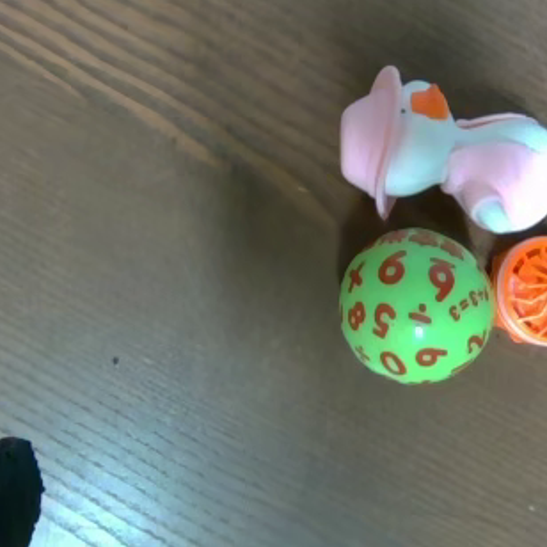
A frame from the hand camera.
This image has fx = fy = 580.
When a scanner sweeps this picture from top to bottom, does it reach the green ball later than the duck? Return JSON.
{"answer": "yes"}
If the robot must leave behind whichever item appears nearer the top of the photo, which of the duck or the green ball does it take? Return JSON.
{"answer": "the green ball"}
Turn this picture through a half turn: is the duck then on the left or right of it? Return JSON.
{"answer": "left"}
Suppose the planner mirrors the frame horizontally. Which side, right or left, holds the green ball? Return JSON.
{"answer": "left"}
